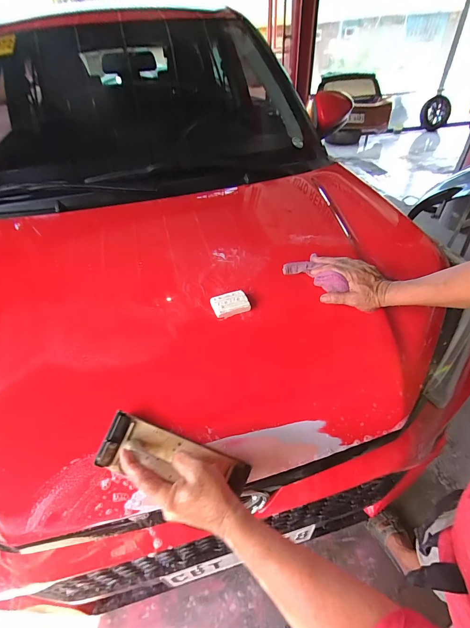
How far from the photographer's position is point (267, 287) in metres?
0.645

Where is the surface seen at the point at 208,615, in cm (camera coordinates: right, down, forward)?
(-8.9, 101.1, 94.0)

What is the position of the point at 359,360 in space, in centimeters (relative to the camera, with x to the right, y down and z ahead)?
(24.1, 9.3, 57.4)

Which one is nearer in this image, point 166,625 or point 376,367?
point 376,367

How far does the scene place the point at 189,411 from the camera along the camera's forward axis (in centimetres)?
49.2

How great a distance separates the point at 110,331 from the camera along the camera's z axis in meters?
0.563

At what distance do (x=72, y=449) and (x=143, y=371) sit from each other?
159 millimetres

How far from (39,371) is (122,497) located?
25.9 centimetres

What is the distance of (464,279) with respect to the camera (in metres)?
0.475

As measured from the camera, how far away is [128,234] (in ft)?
6.374

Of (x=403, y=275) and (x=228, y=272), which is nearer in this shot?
(x=228, y=272)

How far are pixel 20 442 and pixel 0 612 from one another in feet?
3.636

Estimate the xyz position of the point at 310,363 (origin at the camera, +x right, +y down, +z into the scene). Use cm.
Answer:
(14.4, 9.7, 56.5)

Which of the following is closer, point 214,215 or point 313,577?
point 313,577

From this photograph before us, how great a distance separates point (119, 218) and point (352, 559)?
1.972m

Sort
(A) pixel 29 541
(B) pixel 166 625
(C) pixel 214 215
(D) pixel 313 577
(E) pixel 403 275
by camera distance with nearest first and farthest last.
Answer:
(D) pixel 313 577
(A) pixel 29 541
(B) pixel 166 625
(E) pixel 403 275
(C) pixel 214 215

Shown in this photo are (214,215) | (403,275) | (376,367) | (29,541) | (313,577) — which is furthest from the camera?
(214,215)

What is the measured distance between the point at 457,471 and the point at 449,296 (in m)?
1.158

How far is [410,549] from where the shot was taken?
950 millimetres

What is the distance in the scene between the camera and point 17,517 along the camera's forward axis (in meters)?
0.421

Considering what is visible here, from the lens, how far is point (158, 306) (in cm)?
60.3

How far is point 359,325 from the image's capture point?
1.996 feet

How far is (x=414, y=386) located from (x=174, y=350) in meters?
0.463
